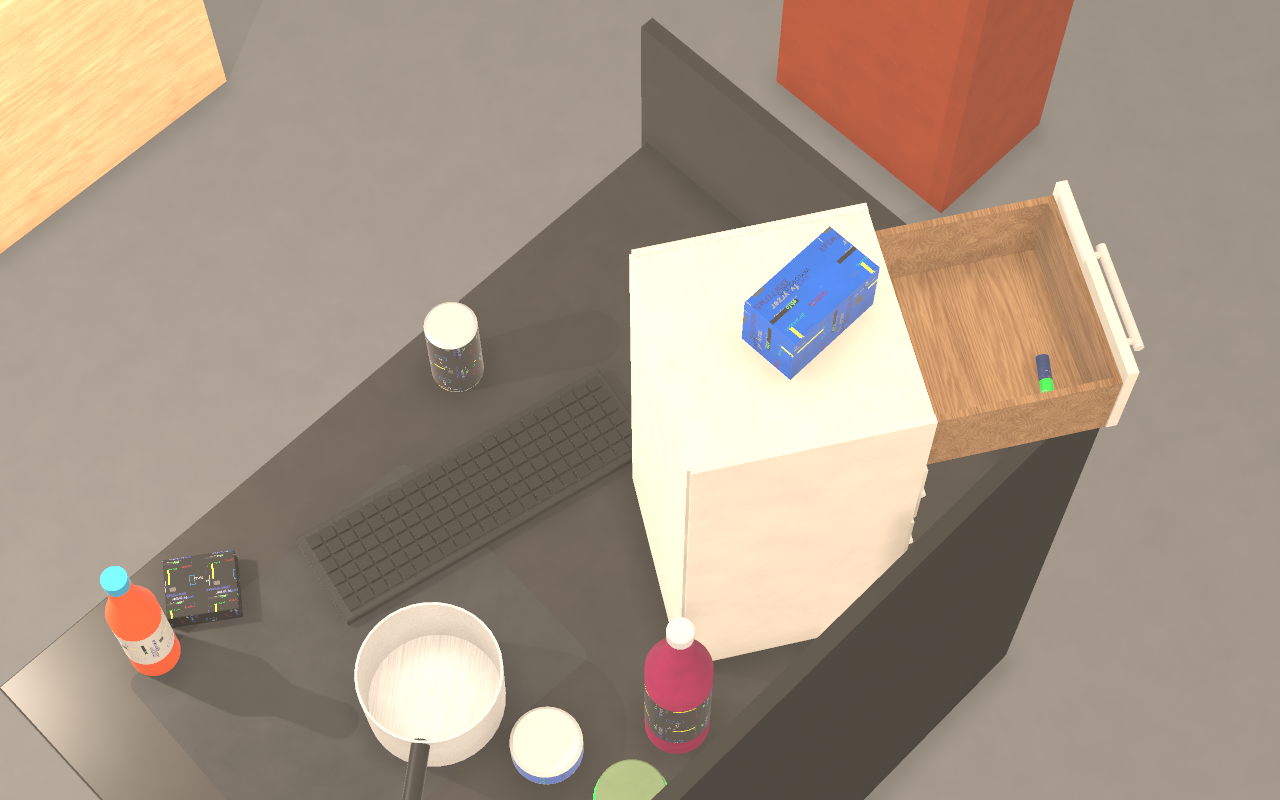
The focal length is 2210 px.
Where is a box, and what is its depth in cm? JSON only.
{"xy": [202, 588], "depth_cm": 263.8}
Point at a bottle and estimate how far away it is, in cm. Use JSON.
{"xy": [139, 624], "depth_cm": 249.1}
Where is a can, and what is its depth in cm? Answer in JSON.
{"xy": [454, 346], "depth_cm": 268.3}
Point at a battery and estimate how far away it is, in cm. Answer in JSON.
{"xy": [1044, 373], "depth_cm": 231.9}
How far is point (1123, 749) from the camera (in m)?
3.21
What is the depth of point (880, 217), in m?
2.62
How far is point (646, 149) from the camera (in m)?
2.95
